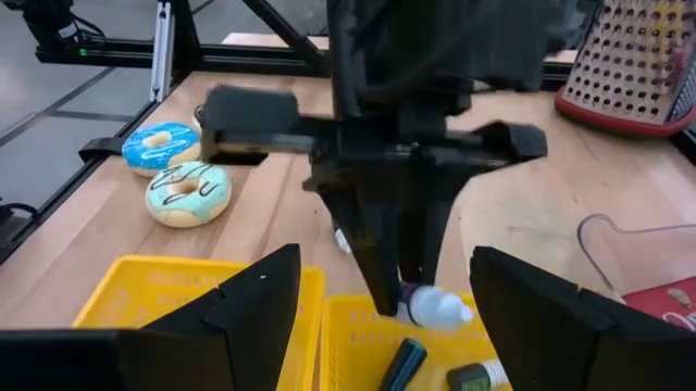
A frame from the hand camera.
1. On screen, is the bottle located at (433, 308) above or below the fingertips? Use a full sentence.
In the image, the bottle located at (433, 308) is below the fingertips.
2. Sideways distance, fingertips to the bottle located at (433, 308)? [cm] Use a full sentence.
Lining my fingers up with the bottle located at (433, 308) takes a sideways move of 2.5 cm right.
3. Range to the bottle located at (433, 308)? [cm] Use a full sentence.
The scene depth at the bottle located at (433, 308) is 15.0 cm.
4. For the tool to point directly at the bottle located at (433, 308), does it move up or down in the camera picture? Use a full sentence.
In the wrist camera image, pointing straight at the bottle located at (433, 308) requires the gripper to move down.
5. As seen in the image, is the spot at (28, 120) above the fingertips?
Yes.
